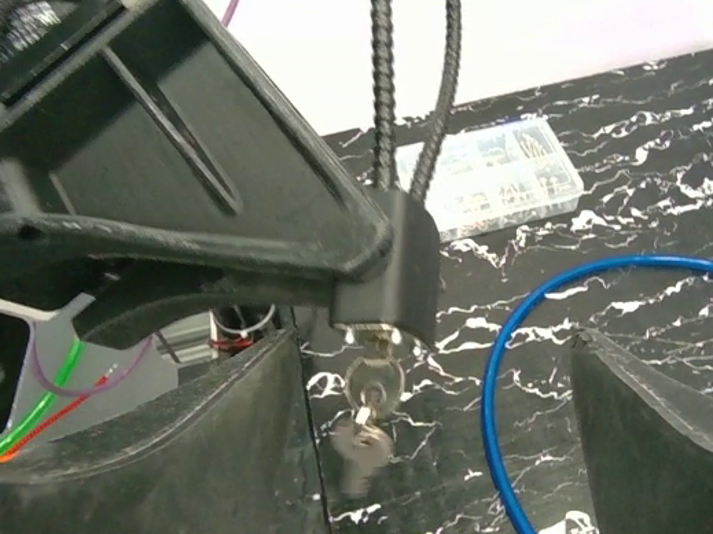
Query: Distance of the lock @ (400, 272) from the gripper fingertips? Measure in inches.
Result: 1.1 in
